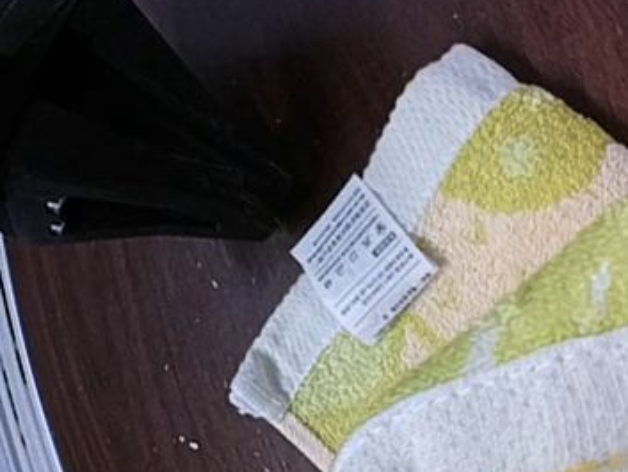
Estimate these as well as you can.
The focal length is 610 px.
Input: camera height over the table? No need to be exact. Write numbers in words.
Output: Fourteen centimetres
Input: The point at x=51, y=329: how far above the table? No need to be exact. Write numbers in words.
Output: Zero centimetres
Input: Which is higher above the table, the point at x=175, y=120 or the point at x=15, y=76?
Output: The point at x=15, y=76
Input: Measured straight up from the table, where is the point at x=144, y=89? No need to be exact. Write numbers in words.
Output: Five centimetres
